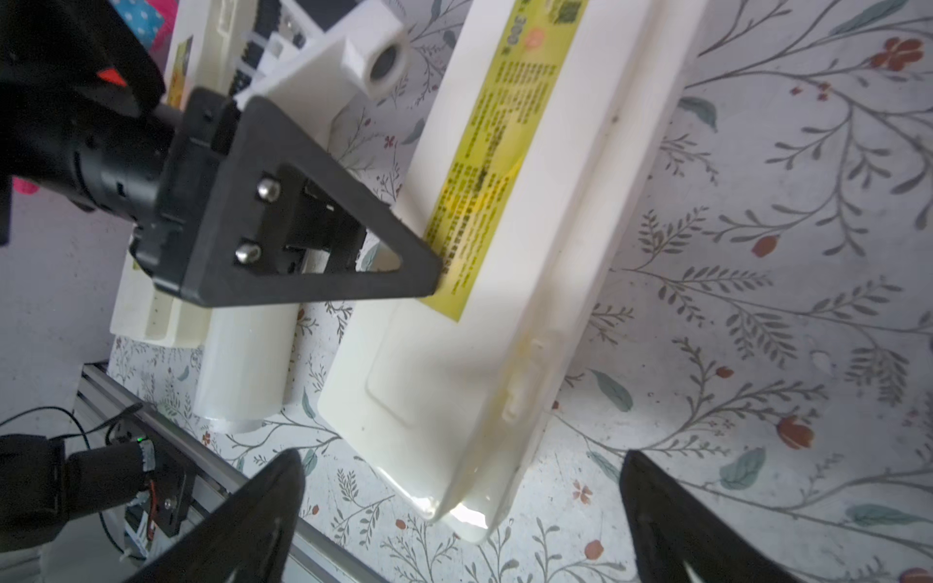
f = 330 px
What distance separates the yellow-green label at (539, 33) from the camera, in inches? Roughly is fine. 5in
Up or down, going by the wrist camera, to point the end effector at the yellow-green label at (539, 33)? up
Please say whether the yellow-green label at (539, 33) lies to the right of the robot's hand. yes
